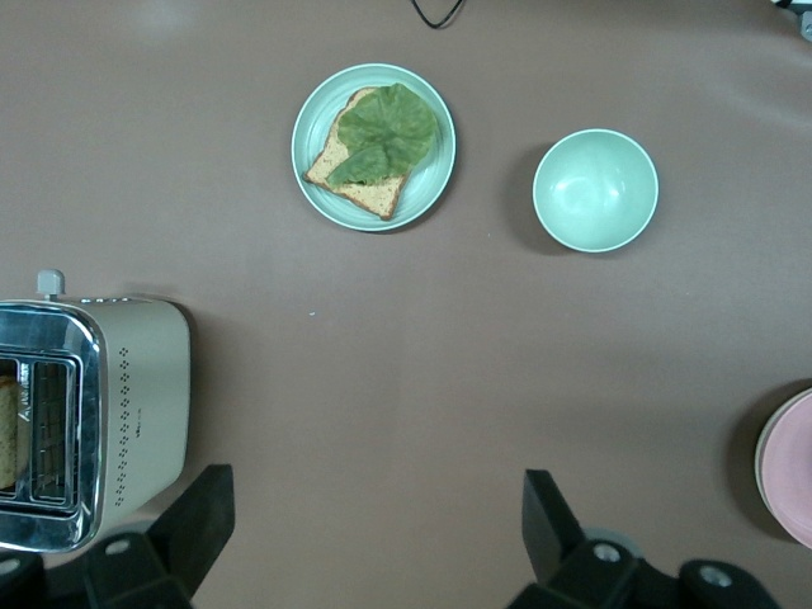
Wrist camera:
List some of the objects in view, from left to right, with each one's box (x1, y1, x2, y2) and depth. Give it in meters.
1. white toaster: [0, 270, 190, 552], 0.474 m
2. bread slice: [0, 377, 19, 488], 0.483 m
3. mint green plate: [292, 63, 455, 231], 0.596 m
4. bread slice: [303, 86, 409, 221], 0.589 m
5. green lettuce leaf: [327, 84, 438, 187], 0.577 m
6. mint green bowl: [533, 129, 658, 252], 0.578 m

